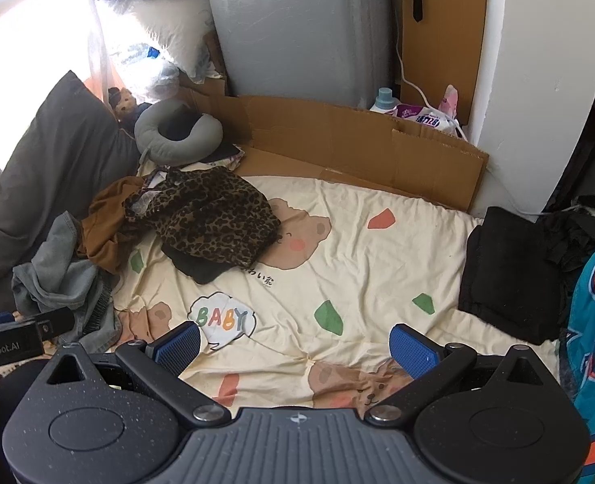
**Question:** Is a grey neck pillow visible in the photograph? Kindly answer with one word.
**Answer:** Yes

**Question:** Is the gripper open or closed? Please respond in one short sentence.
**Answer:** The gripper is open.

**Question:** Need to know how much deeper pixel (x=124, y=222) is than the folded black garment @ (x=510, y=275). Tell me briefly.
**Answer:** Depth-wise, pixel (x=124, y=222) exceeds the folded black garment @ (x=510, y=275) by 177 millimetres.

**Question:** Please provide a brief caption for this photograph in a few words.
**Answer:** Gripper above clothes on a bed

